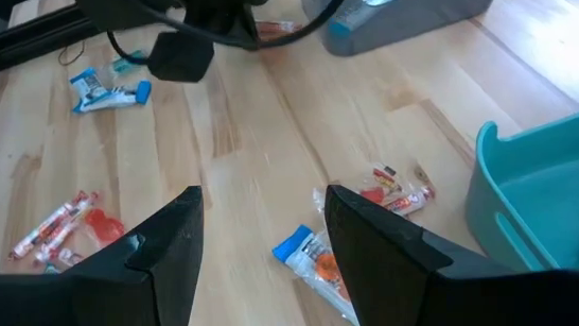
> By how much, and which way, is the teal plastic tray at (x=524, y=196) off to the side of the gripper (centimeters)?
19.1 cm to the right
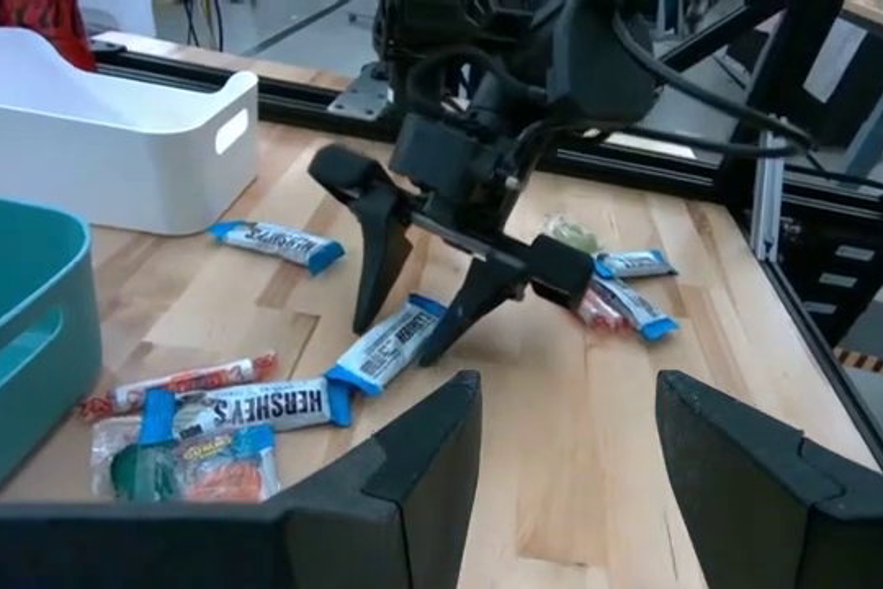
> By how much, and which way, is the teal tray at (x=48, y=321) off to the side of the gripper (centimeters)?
21.4 cm to the left
